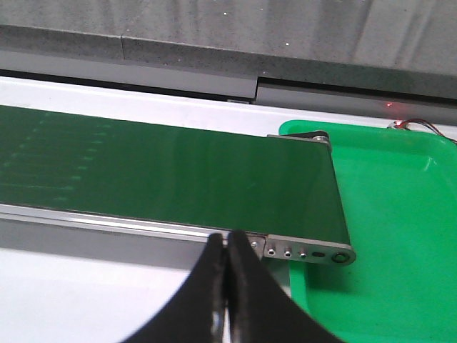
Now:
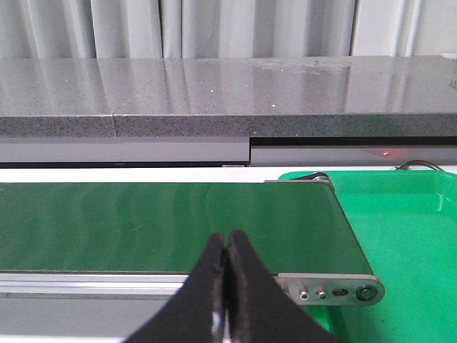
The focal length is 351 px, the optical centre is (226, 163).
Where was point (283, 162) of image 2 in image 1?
[289, 103]
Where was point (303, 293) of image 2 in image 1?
[287, 252]
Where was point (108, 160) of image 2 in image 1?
[114, 81]
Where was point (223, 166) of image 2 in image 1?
[228, 100]
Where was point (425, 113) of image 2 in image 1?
[437, 73]
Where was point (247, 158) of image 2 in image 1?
[253, 96]
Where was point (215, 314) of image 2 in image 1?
on the gripper
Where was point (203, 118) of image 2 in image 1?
[213, 52]
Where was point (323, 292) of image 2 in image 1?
[304, 253]
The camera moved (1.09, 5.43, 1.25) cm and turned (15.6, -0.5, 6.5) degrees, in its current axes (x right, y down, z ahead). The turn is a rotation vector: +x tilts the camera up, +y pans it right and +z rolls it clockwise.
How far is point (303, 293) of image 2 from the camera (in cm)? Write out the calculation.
Match in image 1: (287, 252)
Lens distortion: small
Without the rotation = (287, 252) rotated by (-15.6, 0.5, -6.5) degrees = (314, 355)
Parallax in y = 355 - 293 = 62 px
Pixels from centre = 355 - 163 = 192 px
Depth = (focal length × move down - pixels from centre × move ahead) / parallax = (351 × 5.43 - 192 × 1.25) / 62 = (1905.93 - 240) / 62 = 1665.93 / 62 = 26.9 cm
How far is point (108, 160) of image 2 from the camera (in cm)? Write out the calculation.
Match in image 1: (114, 81)
Lens distortion: small
Without the rotation = (114, 81) rotated by (-15.6, 0.5, -6.5) degrees = (117, 191)
Parallax in y = 191 - 160 = 31 px
Pixels from centre = 191 - 163 = 28 px
Depth = (focal length × move down - pixels from centre × move ahead) / parallax = (351 × 5.43 - 28 × 1.25) / 31 = (1905.93 - 35) / 31 = 1870.93 / 31 = 60.4 cm
